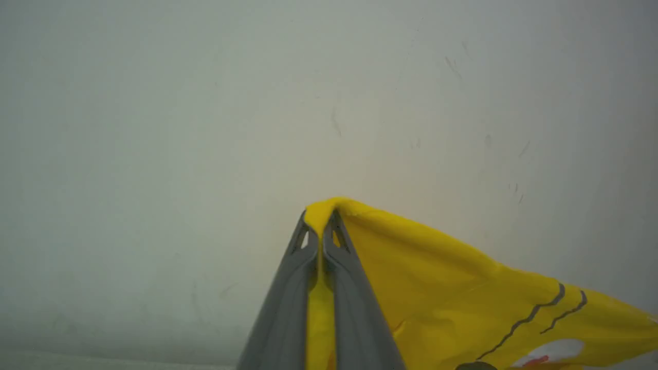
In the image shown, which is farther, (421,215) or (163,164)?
(421,215)

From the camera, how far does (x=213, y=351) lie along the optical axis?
337mm

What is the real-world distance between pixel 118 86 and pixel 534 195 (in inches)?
20.43

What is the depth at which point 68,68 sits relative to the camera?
8.93 inches

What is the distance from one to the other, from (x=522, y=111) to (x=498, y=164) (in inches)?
2.76

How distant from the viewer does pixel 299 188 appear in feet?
0.967

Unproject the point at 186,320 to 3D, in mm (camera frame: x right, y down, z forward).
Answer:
(-181, 183, 320)

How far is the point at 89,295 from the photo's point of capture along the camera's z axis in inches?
11.48

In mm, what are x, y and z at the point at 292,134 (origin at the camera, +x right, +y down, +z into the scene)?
(-39, -47, 276)

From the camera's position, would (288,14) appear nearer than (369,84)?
Yes

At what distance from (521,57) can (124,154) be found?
0.457 meters

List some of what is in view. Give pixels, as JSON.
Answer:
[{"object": "bright yellow garment", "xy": [463, 303]}]

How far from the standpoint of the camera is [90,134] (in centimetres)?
24.5

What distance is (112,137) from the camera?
0.249m

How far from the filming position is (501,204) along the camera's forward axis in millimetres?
347

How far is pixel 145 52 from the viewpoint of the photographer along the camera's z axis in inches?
9.22

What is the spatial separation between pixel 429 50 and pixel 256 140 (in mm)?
212

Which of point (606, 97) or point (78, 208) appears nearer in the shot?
point (78, 208)
